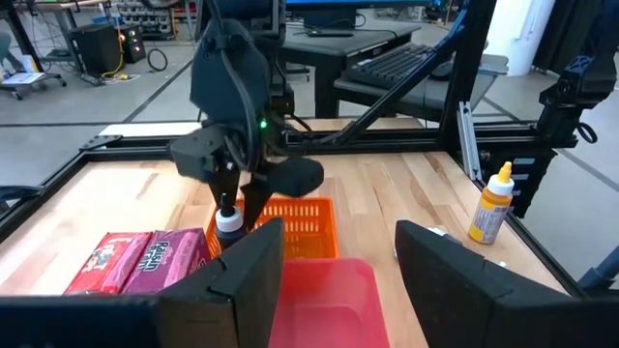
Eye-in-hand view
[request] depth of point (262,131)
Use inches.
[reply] 10.5 inches.
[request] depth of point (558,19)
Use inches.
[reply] 137.5 inches.
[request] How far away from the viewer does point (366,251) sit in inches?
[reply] 16.4 inches.
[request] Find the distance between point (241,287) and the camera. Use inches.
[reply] 2.5 inches.
